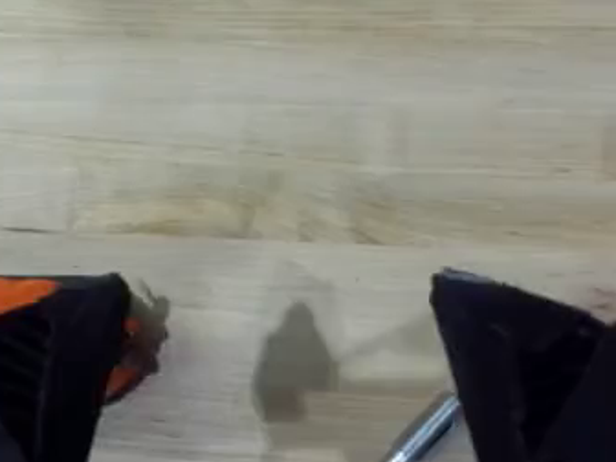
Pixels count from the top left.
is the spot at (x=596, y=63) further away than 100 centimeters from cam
no

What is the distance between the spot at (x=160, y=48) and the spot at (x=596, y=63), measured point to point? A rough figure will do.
28 centimeters

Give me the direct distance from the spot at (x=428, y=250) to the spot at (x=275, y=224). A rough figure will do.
9 centimeters

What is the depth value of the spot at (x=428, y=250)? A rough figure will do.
41 centimeters

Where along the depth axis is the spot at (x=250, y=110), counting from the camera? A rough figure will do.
44 centimeters

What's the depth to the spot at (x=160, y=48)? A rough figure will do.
45 centimeters

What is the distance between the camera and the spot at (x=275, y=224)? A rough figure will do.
42 centimeters

